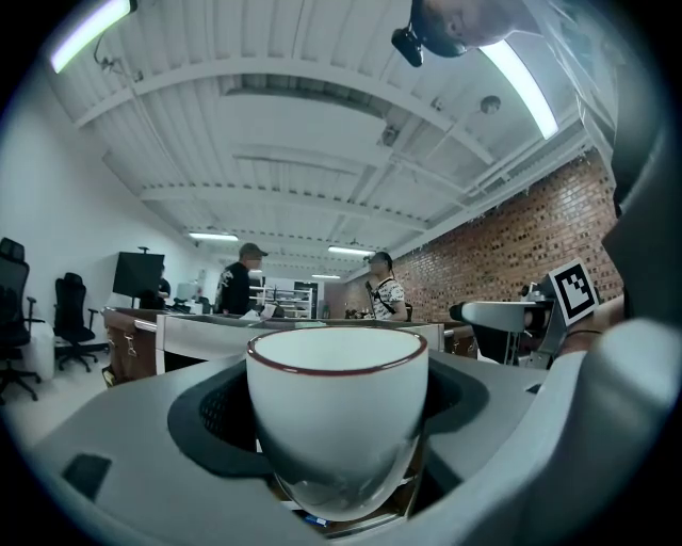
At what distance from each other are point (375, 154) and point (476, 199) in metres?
1.88

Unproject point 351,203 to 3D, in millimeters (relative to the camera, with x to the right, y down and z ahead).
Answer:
(228, -1192, 2689)

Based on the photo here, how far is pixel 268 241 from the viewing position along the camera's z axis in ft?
13.08

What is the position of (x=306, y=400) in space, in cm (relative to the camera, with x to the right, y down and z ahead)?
(-1.6, 6.5, 6.7)

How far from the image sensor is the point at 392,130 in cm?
134.1

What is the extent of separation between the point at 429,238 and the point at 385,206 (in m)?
1.21

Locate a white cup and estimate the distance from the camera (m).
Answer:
(337,411), 0.066 m

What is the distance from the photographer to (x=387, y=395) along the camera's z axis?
2.70 inches

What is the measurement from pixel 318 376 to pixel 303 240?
4.33 metres

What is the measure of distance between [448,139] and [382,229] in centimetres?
236.8

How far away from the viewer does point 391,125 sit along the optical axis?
1.28 m

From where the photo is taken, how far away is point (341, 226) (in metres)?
3.48

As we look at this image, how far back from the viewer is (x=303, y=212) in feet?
9.86

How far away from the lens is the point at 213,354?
0.27 m

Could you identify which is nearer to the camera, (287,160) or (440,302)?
(287,160)

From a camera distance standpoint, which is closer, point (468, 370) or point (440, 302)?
point (468, 370)

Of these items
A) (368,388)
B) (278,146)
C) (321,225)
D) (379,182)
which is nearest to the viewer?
(368,388)

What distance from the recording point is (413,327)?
0.40 m
